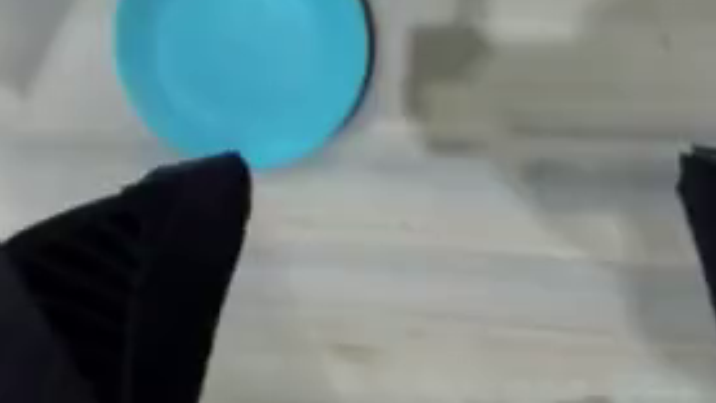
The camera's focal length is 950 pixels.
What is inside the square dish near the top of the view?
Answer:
The dish is round, and it's empty.
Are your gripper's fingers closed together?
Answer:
No, they're apart.
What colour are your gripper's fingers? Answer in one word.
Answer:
Black
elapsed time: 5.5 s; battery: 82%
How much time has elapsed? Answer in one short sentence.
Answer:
The elapsed time is 5.5 s.
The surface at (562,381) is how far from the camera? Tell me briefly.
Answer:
I'd estimate 44.3cm.
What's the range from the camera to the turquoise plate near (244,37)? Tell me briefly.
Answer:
I'd say 42.2cm.
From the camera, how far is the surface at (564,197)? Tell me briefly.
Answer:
Close to 41.8cm.
